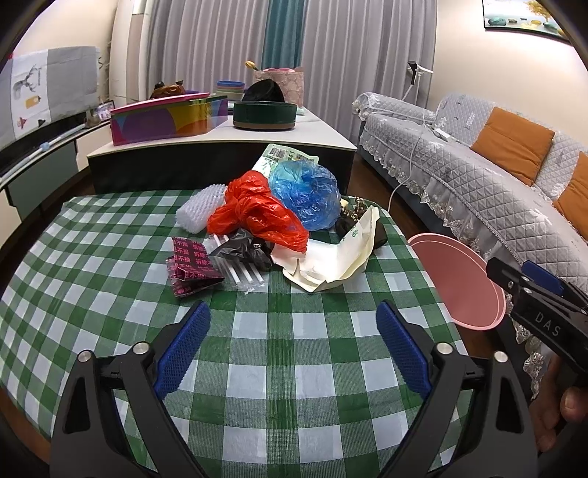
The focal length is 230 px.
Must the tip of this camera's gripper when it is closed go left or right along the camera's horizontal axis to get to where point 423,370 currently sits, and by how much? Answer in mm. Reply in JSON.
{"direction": "right", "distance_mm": 45}

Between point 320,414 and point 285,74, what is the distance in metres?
0.98

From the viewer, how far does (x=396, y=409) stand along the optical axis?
0.456ft

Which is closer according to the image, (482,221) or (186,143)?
(186,143)

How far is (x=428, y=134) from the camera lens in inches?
37.98

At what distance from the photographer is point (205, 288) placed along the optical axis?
230 millimetres

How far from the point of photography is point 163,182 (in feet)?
1.27

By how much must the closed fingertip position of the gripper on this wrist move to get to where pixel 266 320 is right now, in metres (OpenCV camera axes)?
(-0.026, 0.043, 0.079)

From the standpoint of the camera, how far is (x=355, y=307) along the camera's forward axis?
229 millimetres

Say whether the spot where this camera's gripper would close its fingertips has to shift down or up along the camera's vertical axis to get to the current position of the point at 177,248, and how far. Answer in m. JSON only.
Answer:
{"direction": "up", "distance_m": 0.025}

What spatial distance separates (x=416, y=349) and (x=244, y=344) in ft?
0.52

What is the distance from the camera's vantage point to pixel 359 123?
1.95m

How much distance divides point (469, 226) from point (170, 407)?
869 mm

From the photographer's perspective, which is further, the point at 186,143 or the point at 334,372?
the point at 186,143

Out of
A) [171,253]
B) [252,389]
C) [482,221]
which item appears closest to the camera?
[252,389]

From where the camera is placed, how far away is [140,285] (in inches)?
8.56

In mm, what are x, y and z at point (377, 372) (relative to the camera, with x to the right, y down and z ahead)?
(76, 120, 170)

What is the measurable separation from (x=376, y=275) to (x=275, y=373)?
173 millimetres

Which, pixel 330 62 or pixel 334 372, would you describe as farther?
pixel 330 62

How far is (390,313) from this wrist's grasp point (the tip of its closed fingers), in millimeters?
58

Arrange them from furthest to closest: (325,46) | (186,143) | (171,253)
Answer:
(325,46)
(186,143)
(171,253)

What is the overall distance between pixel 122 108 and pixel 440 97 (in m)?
2.45

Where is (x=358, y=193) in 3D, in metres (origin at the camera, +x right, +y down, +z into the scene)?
(0.352, -0.255, 1.186)

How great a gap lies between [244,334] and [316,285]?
0.09 m

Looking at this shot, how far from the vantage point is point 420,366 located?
0.06m

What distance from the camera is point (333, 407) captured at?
0.14 m

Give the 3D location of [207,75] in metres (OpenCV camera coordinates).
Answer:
(-0.804, -1.520, 1.568)
